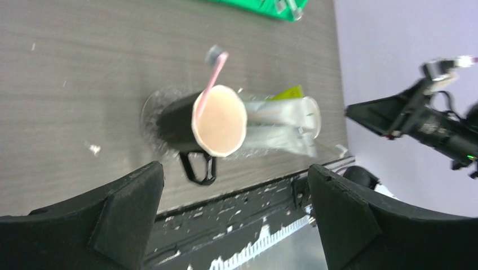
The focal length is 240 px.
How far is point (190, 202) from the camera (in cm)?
38.9
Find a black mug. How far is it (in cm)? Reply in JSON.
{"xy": [211, 137], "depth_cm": 28.1}
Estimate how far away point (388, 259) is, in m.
0.069
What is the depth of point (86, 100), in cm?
29.5
